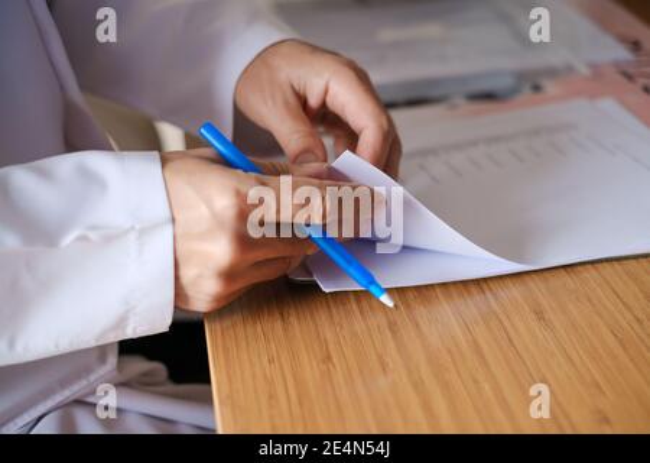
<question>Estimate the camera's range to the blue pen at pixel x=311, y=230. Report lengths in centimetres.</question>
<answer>~56.9 cm.</answer>
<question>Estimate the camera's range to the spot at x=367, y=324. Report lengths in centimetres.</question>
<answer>~57.5 cm.</answer>
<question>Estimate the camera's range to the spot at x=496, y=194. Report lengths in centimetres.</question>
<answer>~67.3 cm.</answer>
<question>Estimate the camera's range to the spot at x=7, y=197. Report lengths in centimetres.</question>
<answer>~56.2 cm.</answer>
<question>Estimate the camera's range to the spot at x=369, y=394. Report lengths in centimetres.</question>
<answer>~53.4 cm.</answer>
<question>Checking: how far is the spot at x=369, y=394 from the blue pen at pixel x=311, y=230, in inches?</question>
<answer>~3.6 in.</answer>
